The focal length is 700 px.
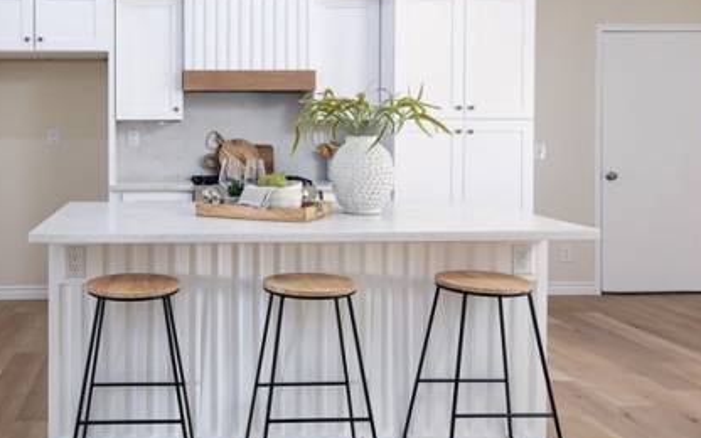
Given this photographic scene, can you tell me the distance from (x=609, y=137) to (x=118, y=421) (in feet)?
14.6

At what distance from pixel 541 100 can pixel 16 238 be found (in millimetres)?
4028

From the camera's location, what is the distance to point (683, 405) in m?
3.55

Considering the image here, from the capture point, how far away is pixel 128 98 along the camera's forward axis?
14.6 ft

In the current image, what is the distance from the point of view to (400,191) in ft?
15.1

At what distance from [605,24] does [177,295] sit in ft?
13.8

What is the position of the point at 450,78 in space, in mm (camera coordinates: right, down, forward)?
(624, -909, 4601)

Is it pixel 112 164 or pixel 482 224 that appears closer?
pixel 482 224

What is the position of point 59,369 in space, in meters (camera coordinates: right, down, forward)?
(-1.09, 0.57, 2.54)

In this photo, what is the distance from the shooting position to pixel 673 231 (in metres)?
5.81

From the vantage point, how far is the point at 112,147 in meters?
4.42

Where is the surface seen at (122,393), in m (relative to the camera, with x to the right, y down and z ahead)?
(-0.88, 0.67, 2.65)

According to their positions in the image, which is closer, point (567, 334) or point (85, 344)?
point (85, 344)

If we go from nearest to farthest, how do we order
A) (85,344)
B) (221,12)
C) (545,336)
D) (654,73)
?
1. (85,344)
2. (545,336)
3. (221,12)
4. (654,73)

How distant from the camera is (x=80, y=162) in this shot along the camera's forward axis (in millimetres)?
4866

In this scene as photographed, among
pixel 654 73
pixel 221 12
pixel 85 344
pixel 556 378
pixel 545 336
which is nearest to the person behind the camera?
pixel 85 344

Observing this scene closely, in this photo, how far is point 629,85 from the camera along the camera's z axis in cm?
562

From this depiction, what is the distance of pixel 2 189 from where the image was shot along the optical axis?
187 inches

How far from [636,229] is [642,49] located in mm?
1356

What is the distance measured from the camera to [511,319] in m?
2.92

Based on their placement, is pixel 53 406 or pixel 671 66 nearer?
pixel 53 406

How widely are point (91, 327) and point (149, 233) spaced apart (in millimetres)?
536

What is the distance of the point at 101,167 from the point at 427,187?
90.6 inches
